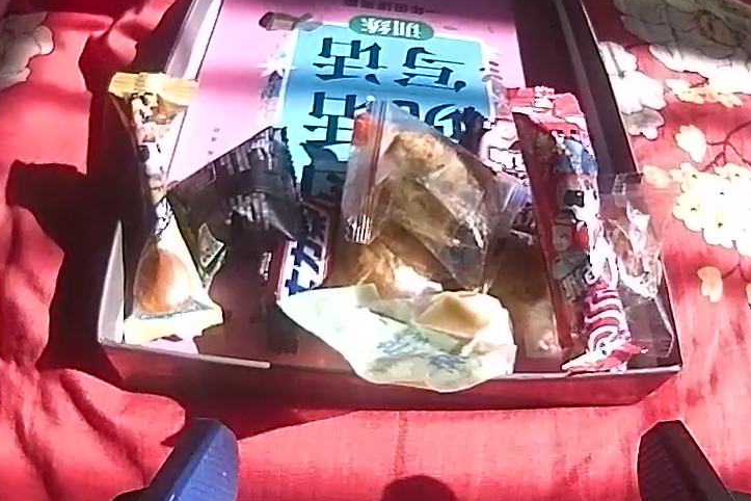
Starting from the grey shallow box @ 558,42, which way in the image do you go to reach the pale green packet: up or down?
A) down
B) up
A) down
In the photo, is the grey shallow box @ 558,42 right or left of the pale green packet?
A) right
B) left
A) right
Tell me whether the pale green packet has to head closer to the camera or farther from the camera to reach the grey shallow box @ 558,42.
A) farther
B) closer
A) farther
